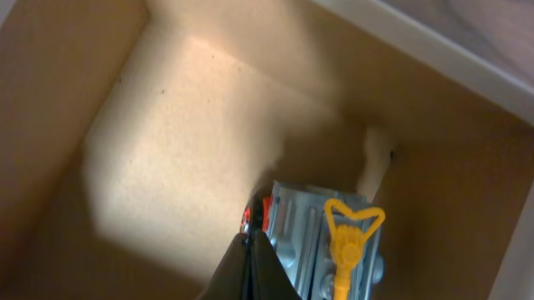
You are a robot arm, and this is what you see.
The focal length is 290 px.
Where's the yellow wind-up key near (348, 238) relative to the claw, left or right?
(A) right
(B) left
A
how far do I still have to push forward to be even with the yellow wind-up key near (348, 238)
0.8 inches.
